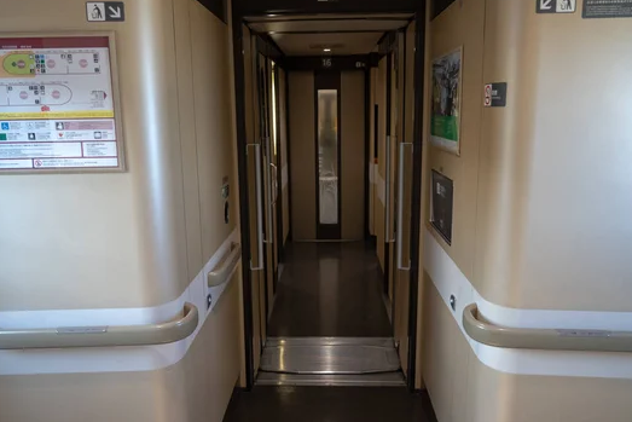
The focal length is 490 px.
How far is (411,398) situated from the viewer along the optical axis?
3.14 metres

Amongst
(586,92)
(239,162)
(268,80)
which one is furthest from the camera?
(268,80)

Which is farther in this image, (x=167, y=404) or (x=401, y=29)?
(x=401, y=29)

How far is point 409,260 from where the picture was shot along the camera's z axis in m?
3.06

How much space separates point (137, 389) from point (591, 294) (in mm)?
1720

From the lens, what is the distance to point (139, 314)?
6.05 feet

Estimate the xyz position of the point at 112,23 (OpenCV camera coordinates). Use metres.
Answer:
(-0.70, -0.64, 1.68)

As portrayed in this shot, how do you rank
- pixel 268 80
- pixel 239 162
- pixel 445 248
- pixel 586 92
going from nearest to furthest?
pixel 586 92 < pixel 445 248 < pixel 239 162 < pixel 268 80

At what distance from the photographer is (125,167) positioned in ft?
5.73

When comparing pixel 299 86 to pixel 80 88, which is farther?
pixel 299 86

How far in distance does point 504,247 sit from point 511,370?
1.50ft

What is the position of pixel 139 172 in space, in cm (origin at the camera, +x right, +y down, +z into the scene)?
(-63, -14, 176)

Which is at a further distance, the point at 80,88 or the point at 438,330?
the point at 438,330

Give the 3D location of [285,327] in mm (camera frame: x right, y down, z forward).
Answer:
(-256, 982, 4181)

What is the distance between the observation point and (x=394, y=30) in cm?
371

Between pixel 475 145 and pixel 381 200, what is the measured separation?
3.52m

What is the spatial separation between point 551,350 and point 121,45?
1.86 meters

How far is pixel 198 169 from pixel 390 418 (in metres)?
1.87

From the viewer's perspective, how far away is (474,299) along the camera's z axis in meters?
2.00

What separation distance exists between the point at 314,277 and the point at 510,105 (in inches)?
156

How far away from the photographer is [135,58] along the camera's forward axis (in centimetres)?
170

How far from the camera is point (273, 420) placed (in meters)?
2.95

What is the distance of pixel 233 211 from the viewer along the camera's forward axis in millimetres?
2961
